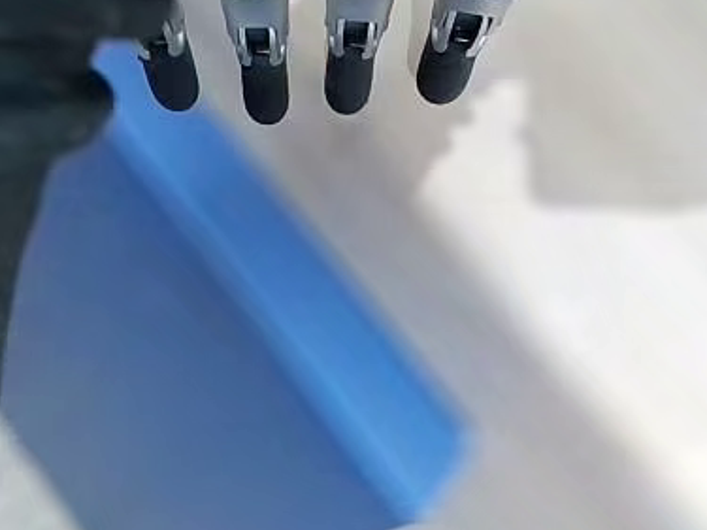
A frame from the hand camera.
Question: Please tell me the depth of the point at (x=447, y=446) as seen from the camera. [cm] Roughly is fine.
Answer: 16 cm

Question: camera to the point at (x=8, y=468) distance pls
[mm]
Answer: 271 mm

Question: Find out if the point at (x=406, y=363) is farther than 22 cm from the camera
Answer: No

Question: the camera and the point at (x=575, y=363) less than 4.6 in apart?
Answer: No

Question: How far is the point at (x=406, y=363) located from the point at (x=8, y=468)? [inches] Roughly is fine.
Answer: 9 in

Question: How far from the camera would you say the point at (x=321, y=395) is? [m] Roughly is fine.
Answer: 0.15 m

